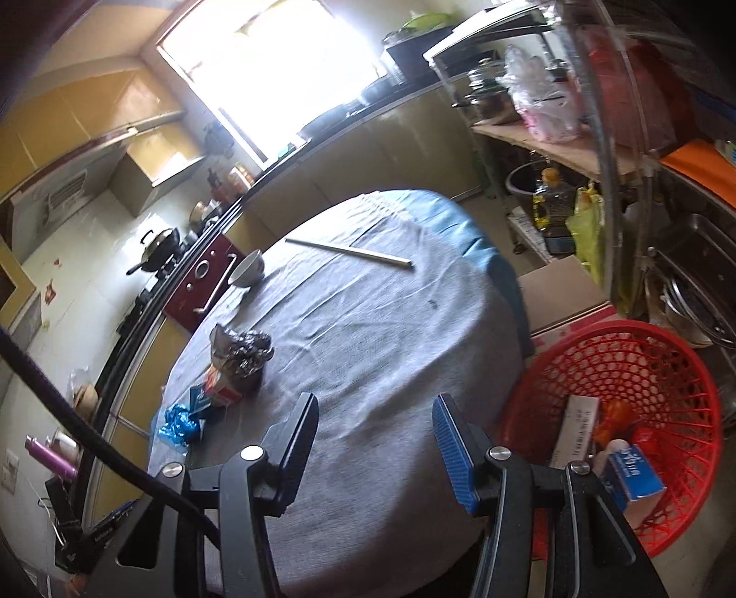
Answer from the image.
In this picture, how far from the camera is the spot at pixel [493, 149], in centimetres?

82.8 centimetres

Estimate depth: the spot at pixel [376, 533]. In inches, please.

7.0 inches

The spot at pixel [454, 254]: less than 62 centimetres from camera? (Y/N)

Y

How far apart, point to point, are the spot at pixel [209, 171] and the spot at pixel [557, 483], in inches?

94.5 inches

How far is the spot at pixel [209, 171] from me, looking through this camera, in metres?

1.672 metres

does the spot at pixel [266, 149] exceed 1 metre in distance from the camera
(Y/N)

Y

